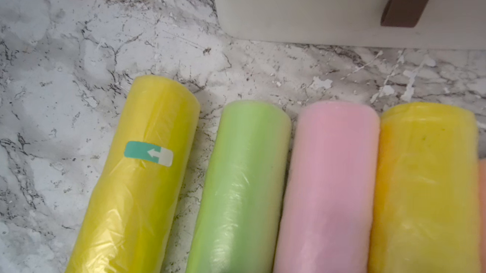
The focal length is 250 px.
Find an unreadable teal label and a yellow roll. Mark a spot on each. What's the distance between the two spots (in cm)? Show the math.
Unreadable teal label: pixel (138, 150), depth ≈ 14.7 cm
Yellow roll: pixel (114, 265), depth ≈ 13.2 cm
Difference across the image ≈ 5.9 cm
Depth difference = 14.7 - 13.2 = 1.5 cm
Distance = sqrt(difference across the image^2 + depth difference^2) = sqrt(5.9^2 + 1.5^2) = 6.1 cm
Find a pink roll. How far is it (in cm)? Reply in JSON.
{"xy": [326, 221], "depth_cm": 12.7}
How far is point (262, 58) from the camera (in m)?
0.210
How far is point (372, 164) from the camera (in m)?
0.139
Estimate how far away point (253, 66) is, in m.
0.209
